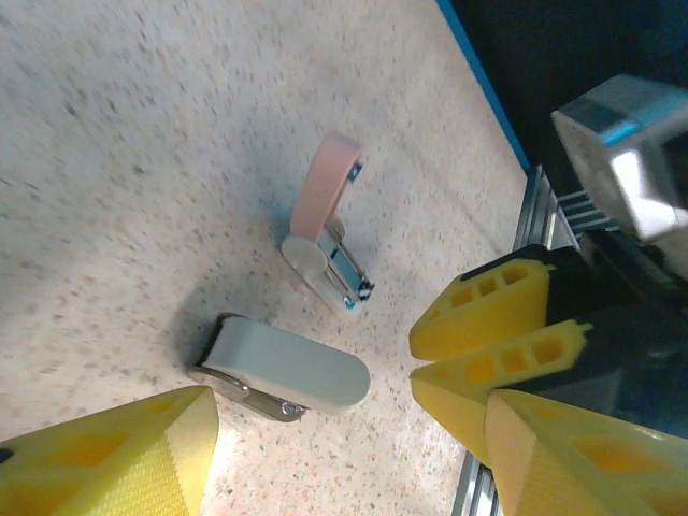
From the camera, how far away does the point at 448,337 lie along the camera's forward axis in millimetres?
178

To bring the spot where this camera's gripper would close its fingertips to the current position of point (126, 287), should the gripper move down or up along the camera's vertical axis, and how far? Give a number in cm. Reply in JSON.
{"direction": "up", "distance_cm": 2.2}

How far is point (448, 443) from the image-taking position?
29.9 cm

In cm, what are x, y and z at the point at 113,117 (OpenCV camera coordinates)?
(-9.6, -5.8, 17.3)

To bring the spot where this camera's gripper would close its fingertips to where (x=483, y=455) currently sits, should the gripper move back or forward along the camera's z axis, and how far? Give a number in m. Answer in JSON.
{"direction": "forward", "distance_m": 0.051}

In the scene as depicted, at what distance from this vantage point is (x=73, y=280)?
0.152 m

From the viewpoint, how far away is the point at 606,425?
0.235ft

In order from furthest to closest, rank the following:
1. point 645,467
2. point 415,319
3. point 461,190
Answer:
point 461,190 > point 415,319 > point 645,467

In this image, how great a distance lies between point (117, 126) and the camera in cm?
17.4

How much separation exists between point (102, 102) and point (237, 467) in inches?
6.50

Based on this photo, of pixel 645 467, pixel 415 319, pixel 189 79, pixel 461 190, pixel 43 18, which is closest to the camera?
pixel 645 467

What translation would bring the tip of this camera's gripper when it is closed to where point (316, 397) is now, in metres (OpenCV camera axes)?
(-0.011, 0.018, 0.062)

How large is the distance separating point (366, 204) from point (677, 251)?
0.182 metres

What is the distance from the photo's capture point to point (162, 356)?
169mm

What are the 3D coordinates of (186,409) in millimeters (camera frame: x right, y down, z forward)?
(-30, 28, 78)

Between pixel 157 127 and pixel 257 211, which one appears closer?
pixel 157 127

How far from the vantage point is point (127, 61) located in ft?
0.597

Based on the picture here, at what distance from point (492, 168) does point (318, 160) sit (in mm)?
340

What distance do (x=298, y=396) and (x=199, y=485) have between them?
74 millimetres

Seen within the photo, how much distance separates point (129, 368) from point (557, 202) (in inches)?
23.48

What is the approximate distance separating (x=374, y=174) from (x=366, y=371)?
170 mm

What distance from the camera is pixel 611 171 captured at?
0.116m

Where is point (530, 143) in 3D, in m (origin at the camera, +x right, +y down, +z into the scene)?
(0.249, -0.152, 0.556)

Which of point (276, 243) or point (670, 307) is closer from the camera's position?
point (670, 307)

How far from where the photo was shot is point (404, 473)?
25.9 cm

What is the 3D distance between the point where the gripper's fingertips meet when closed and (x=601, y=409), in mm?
82
